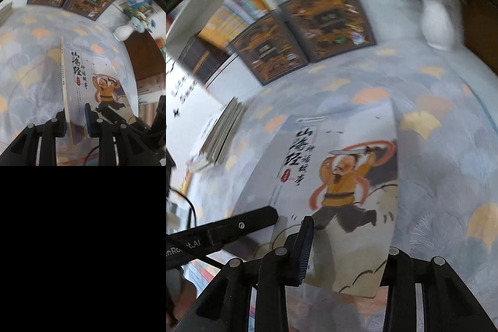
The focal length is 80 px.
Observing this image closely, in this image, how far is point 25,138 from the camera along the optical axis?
4.3 cm

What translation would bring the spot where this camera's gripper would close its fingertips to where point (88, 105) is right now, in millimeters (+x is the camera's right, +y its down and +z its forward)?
(18, -6, -19)

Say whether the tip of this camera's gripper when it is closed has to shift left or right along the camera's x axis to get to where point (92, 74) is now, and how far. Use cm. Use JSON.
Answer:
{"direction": "right", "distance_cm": 3.0}

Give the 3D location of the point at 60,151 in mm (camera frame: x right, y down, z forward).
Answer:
(-45, 146, 115)

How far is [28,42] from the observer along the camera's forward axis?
136mm

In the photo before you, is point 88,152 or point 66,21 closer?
point 88,152

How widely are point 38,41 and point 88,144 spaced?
0.929 ft

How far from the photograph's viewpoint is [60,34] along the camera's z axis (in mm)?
189

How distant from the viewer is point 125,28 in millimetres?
340

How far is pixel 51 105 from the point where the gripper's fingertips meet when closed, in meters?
0.05

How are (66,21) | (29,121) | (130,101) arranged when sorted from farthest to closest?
1. (130,101)
2. (66,21)
3. (29,121)

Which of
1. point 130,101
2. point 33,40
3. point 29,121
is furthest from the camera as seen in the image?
point 130,101

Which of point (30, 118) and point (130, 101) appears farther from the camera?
point (130, 101)

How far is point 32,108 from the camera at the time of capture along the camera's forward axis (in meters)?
0.12

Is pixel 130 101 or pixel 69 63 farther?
pixel 130 101

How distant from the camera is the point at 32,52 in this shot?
0.14 metres

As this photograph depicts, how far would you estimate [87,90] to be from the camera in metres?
0.15

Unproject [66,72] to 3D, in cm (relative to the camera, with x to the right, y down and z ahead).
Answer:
(-2.7, -1.8, 12.8)

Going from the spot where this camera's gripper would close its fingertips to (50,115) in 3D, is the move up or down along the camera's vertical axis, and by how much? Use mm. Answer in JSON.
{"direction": "down", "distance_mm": 23}

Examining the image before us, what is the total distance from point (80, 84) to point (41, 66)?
0.292 ft

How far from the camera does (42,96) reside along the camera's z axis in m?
0.13

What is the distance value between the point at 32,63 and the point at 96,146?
0.857 ft

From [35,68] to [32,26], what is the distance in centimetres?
14.4

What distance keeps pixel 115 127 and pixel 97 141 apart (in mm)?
147

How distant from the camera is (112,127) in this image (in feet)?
0.22

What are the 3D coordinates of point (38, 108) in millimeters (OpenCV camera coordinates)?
(-81, 46, 123)

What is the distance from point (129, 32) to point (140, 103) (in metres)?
1.48
